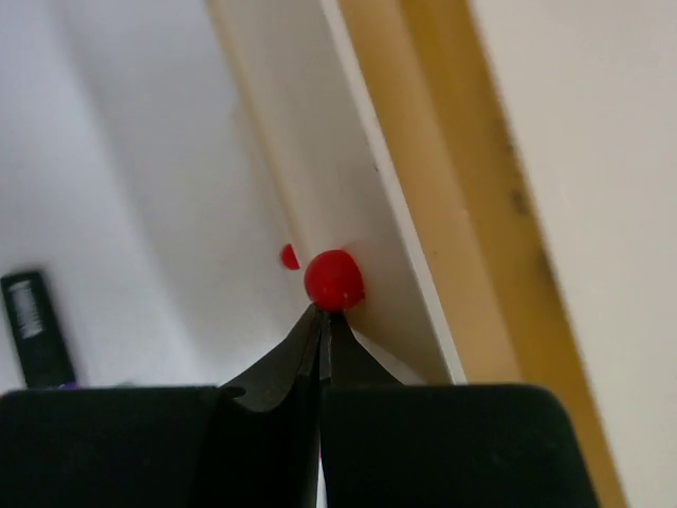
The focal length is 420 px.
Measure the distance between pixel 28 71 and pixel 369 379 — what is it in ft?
1.008

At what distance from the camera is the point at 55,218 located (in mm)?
266

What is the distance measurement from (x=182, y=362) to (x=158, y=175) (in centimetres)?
13.3

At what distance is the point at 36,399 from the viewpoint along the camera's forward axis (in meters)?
0.033

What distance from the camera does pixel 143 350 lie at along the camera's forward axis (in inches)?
11.19

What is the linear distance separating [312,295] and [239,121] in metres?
0.219

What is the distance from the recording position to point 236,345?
12.27 inches

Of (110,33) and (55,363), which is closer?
(55,363)

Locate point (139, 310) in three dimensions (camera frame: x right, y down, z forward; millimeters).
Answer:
(-138, 37, 284)

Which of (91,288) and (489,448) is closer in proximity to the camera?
(489,448)

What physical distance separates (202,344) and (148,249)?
0.077 meters

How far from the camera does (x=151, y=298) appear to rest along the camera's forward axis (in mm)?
288

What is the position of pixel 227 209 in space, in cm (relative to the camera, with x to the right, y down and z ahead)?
(-8.4, -3.6, 31.3)

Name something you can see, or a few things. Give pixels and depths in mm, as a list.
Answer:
- red knob (335,279): 122 mm

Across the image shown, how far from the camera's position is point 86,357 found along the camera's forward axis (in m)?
0.269

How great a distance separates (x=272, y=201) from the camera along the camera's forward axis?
29.1 cm

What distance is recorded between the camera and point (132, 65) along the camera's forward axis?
28.8 cm

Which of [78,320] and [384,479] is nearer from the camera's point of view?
[384,479]
